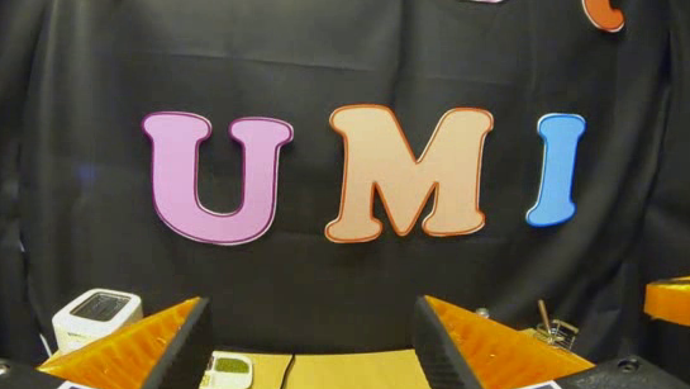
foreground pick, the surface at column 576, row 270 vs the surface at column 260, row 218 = the surface at column 260, row 218
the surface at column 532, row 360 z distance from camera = 10.4 centimeters
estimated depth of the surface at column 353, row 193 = 78.3 centimeters
